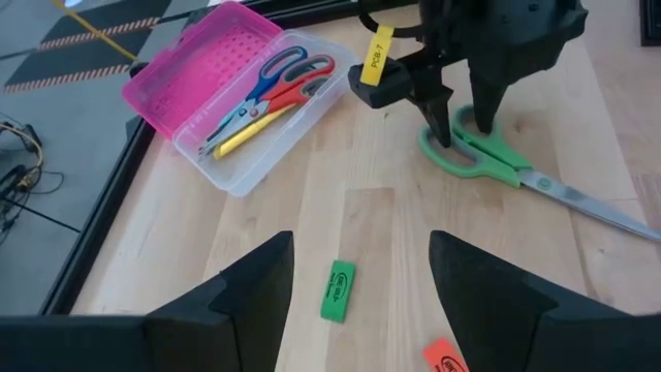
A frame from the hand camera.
Prompt: With a horizontal ruler's zero at the left edge of the photo, which has the larger reading, the thin green eraser located at [343, 270] or the orange eraser located at [446, 352]?
A: the orange eraser
B: the thin green eraser
Response: A: the orange eraser

Prompt: Nudge the thin green eraser located at [343, 270] a little leftward in the picture: are the orange eraser located at [446, 352] and the thin green eraser located at [343, 270] then further apart or closer together?
A: further apart
B: closer together
Response: A: further apart

